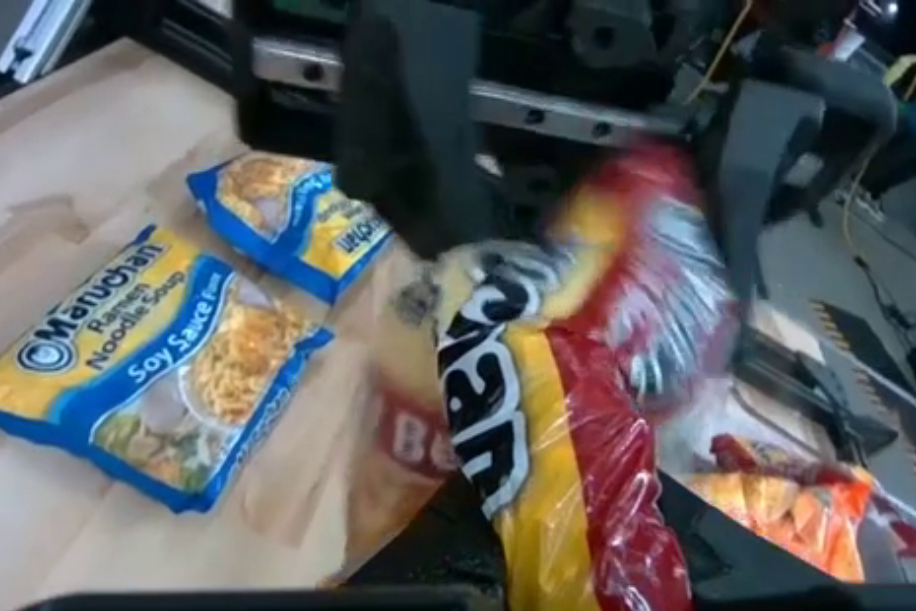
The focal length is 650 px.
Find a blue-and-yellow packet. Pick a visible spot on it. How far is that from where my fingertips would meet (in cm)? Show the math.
Where the fingertips would meet: at (567, 465), depth ≈ 10.9 cm
Blue-and-yellow packet: at (146, 377), depth ≈ 28.8 cm
Forward = object depth − fingertip depth = 28.8 − 10.9 = 17.9 cm
Right of the fingertips ≈ -17.0 cm
Down from the fingertips ≈ -0.8 cm
Distance = √(forward² + right² + down²) = √(17.9² + (-17.0)² + (-0.8)²) = 24.7 cm
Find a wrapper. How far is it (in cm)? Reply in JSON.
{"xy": [564, 407], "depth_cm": 7.9}
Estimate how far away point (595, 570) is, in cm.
6.4
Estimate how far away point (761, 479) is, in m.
0.39
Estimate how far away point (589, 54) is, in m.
0.17
